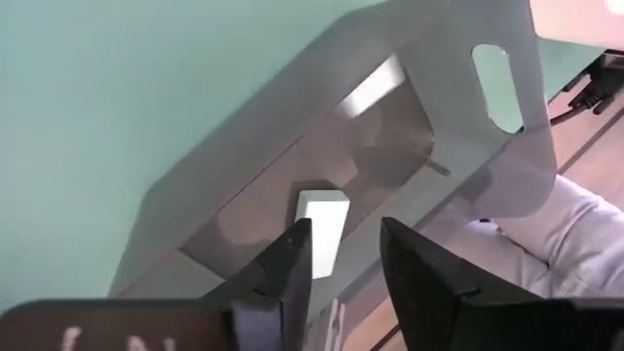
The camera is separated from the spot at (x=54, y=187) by 0.144 m.
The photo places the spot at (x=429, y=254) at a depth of 0.074 m.
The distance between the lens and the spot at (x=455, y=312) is 0.057 m.
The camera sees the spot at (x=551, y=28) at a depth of 0.219 m.
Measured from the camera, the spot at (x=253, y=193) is 0.191 m away.
